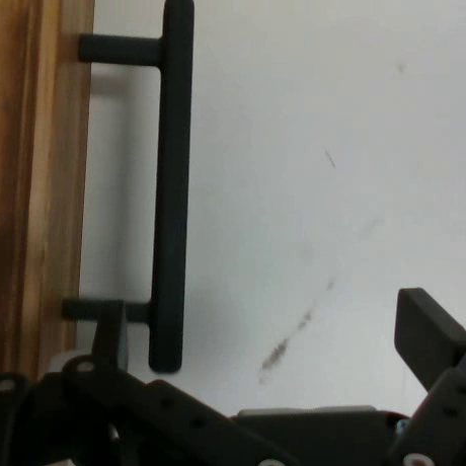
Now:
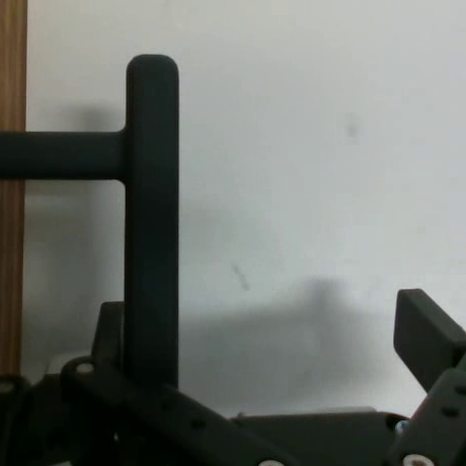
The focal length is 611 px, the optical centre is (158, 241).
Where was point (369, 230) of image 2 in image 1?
[413, 132]
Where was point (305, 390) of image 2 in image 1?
[372, 228]
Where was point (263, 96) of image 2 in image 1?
[348, 47]
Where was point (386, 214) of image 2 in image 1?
[424, 122]
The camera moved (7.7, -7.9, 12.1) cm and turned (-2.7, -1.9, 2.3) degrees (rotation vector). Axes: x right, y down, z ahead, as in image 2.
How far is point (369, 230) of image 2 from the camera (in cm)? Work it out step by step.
Match in image 1: (413, 132)
Lens distortion: small
With the camera's turn undone = (413, 132) rotated by (2.7, 1.9, -2.3) degrees = (435, 89)
Parallax in y = 89 − 230 = -141 px
Pixels from centre = 89 − 241 = -152 px
Depth = (focal length × move down − pixels from centre × move ahead) ÷ parallax = (611 × (-7.9) − (-152) × 12.1) ÷ (-141) = (-4826.9 − (-1839.2)) ÷ (-141) = -2987.7 ÷ (-141) = 21.2 cm
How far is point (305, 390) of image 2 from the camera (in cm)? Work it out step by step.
Match in image 1: (372, 228)
Lens distortion: small
With the camera's turn undone = (372, 228) rotated by (2.7, 1.9, -2.3) degrees = (394, 190)
Parallax in y = 190 − 390 = -200 px
Pixels from centre = 190 − 241 = -51 px
Depth = (focal length × move down − pixels from centre × move ahead) ÷ parallax = (611 × (-7.9) − (-51) × 12.1) ÷ (-200) = (-4826.9 − (-617.1)) ÷ (-200) = -4209.8 ÷ (-200) = 21.0 cm
